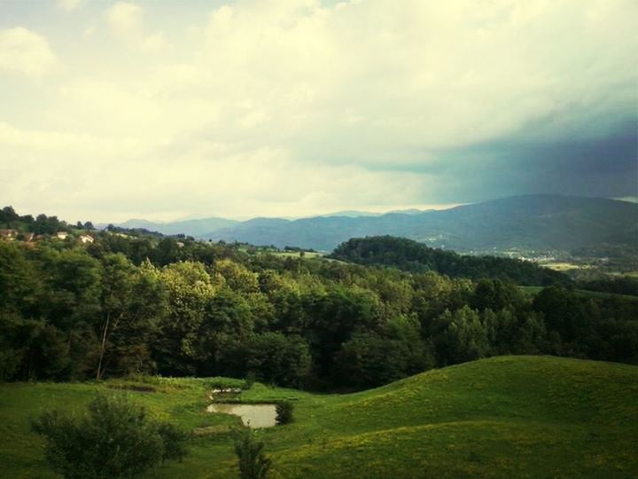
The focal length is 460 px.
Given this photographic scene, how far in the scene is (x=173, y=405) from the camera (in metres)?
42.3

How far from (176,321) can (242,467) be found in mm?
58095

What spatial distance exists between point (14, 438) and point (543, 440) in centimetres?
3217

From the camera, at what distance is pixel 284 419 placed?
3797 centimetres

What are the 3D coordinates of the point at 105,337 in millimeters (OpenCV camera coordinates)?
(-27964, 12848, 60375)

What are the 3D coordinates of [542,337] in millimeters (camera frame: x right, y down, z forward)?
(34708, 15189, 71375)

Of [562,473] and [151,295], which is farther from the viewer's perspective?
[151,295]

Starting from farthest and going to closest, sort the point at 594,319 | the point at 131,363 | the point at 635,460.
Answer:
the point at 594,319, the point at 131,363, the point at 635,460

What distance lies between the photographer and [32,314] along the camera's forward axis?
167ft

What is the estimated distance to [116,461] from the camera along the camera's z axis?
62.7 ft

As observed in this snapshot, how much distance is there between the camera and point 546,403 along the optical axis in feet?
111

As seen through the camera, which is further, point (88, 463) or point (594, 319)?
point (594, 319)

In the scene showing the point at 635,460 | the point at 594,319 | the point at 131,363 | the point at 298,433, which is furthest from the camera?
the point at 594,319

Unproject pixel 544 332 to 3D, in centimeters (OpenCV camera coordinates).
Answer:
(3504, 1439, 7150)

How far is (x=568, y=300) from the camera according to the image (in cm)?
7550

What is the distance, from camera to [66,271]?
5525 cm

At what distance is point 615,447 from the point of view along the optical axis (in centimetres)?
2436

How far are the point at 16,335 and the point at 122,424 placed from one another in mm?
35818

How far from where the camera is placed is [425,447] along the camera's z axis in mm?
26078

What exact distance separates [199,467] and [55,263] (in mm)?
40847

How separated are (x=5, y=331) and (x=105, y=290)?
51.6 ft

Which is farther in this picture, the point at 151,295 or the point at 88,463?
the point at 151,295

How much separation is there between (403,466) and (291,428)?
13.6 meters
